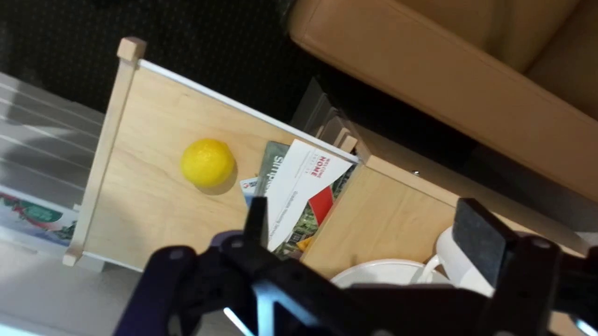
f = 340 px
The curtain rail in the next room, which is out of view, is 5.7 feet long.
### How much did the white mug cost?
The photo can't show what the mug cost, so I can't tell.

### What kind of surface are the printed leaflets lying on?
A light wooden surface

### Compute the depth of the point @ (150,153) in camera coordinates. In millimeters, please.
It's roughly 510mm from the lens.

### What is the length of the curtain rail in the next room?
The curtain rail in the next room is 5.7 feet long.

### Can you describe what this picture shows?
A view past a dark gripper shows a light wooden surface holding a yellow lemon, some printed booklets or leaflets, and a white plate and mug, with a brown piece of furniture nearby.

